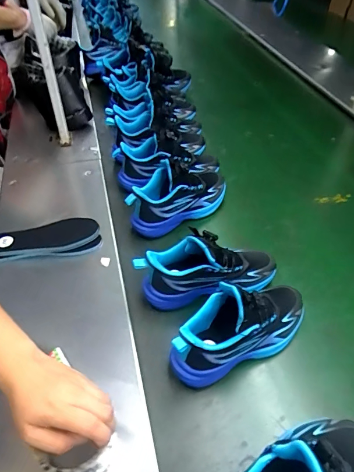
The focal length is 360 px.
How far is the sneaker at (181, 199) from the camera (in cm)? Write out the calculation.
Edge pixels: (131, 222), (225, 181)
Physical span parallel to the image plane ≈ 21.9 cm
Span in pixels = √((225 - 131)² + (222 - 181)²) = 103 px
Depth = focal length · physical span / span in pixels = 360 · 21.9 / 103 = 76.5 cm
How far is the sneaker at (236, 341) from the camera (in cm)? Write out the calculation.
Edge pixels: (169, 358), (301, 297)
Physical span parallel to the image plane ≈ 22.0 cm
Span in pixels = √((301 - 169)² + (358 - 297)²) = 145 px
Depth = focal length · physical span / span in pixels = 360 · 22.0 / 145 = 54.6 cm
